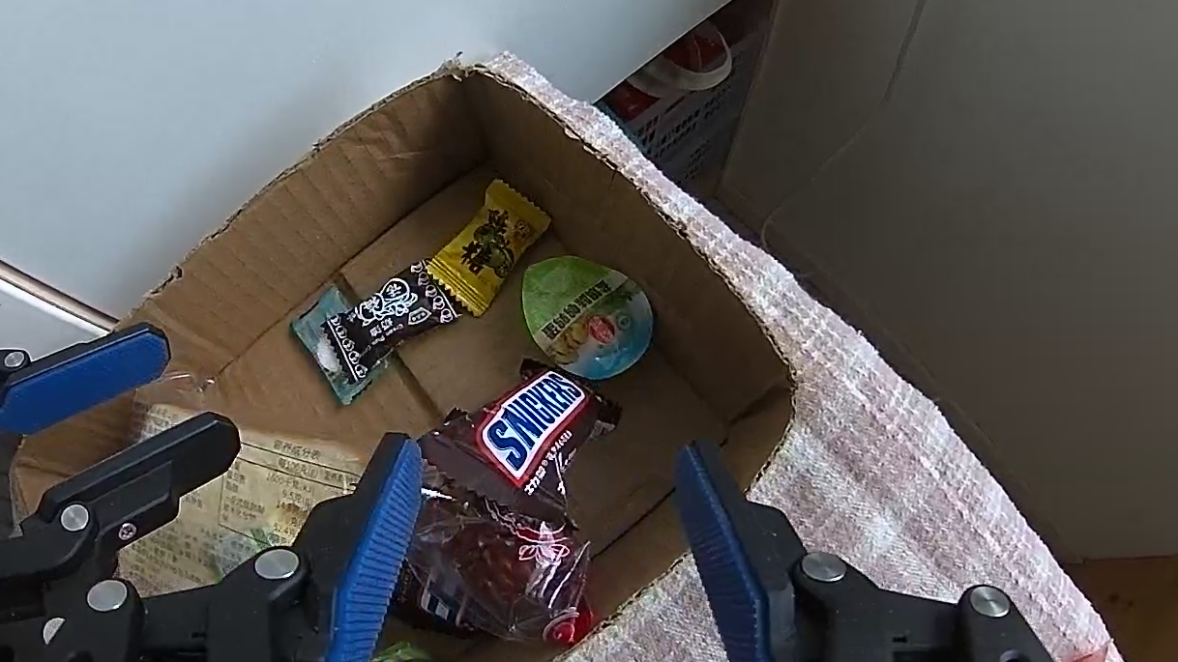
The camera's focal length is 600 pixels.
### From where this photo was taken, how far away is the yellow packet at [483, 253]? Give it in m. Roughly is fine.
0.23 m.

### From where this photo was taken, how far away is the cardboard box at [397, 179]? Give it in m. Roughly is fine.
0.23 m.

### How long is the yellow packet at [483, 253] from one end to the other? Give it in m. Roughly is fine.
0.05 m.

